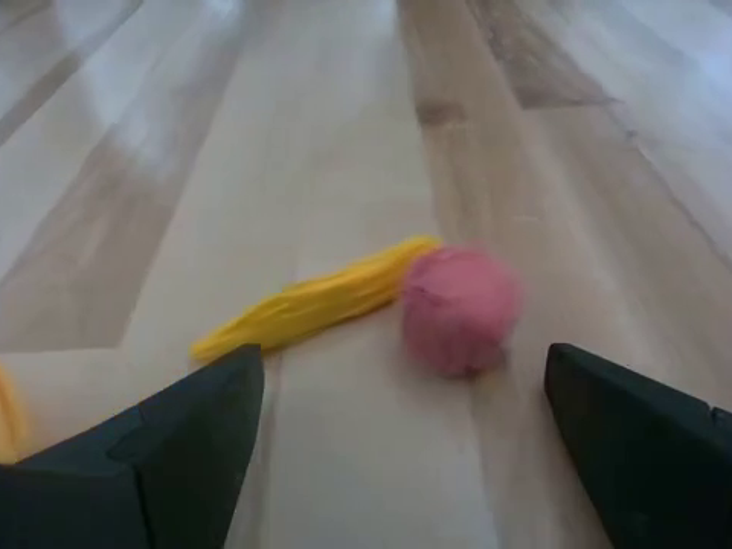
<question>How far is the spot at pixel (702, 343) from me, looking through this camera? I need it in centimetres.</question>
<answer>11.8</answer>
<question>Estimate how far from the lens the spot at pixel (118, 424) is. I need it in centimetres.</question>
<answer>6.7</answer>
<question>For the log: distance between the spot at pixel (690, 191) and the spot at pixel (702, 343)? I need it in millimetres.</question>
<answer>66</answer>
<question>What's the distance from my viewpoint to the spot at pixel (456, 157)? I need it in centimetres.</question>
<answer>18.3</answer>
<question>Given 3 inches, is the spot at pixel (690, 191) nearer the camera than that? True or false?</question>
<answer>False.</answer>
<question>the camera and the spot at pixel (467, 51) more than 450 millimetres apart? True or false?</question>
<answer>False.</answer>
